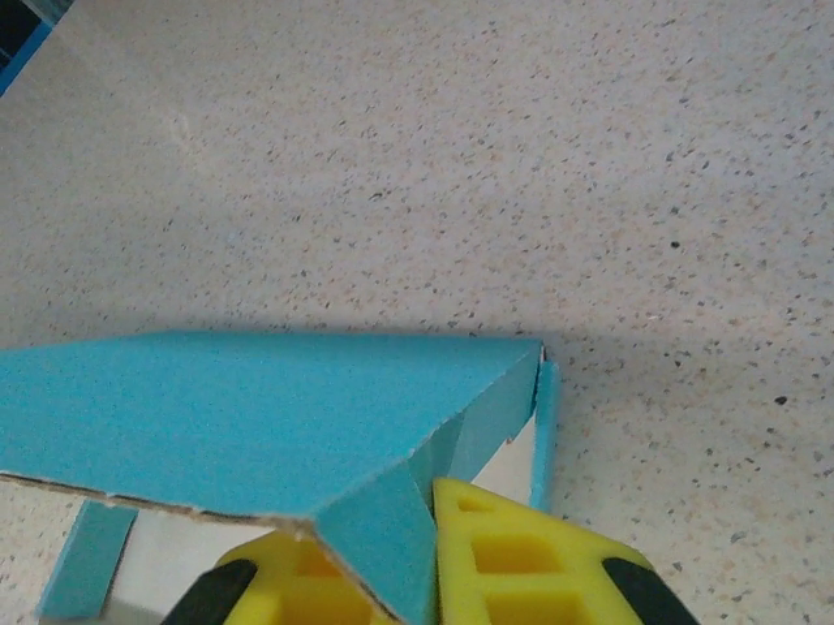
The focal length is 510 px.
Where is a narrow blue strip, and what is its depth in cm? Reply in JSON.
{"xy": [76, 589], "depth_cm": 22.5}
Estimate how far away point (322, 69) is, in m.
0.378
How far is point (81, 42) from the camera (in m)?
0.588
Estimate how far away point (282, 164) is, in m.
0.341
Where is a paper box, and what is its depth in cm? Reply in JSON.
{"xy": [319, 436], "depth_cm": 8.4}
